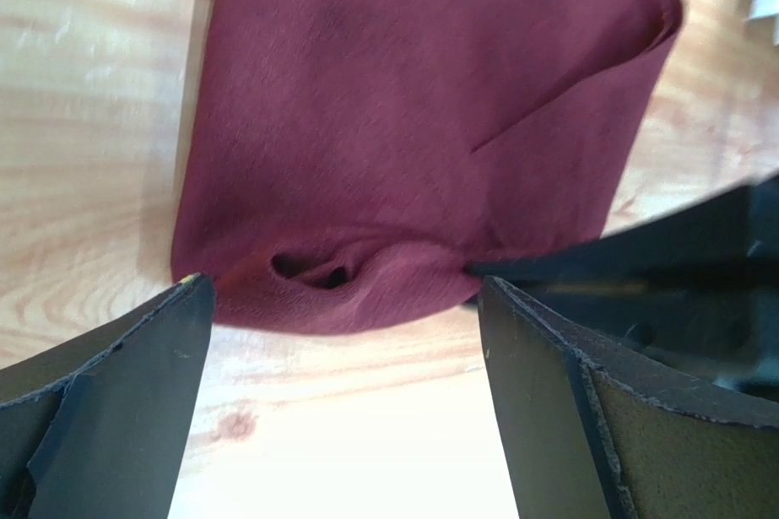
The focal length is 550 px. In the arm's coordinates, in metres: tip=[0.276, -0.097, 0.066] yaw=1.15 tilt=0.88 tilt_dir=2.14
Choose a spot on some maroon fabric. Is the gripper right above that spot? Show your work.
Maroon fabric: pixel (439, 43)
Going straight down, the gripper lands at: (266, 253)
Offset right in the picture ≈ 0.083 m
Offset up in the picture ≈ 0.077 m
Picture right, in the arm's axes = (cos(yaw), sin(yaw)) = (cos(1.15), sin(1.15)) = (0.408, 0.913)
Picture up, in the arm's axes = (-sin(yaw), cos(yaw)) = (-0.913, 0.408)
Move = offset right × picture right + offset up × picture up = 0.083 × (0.408, 0.913) + 0.077 × (-0.913, 0.408) = (-0.036, 0.107) m
Goal = tip + move = (0.276, -0.097) + (-0.036, 0.107) = (0.240, 0.010) m
Length of the move = √((-0.036)² + 0.107²) = 0.113 m
Lined up (within 0.02 m)? 0.113 ≥ 0.02, so no
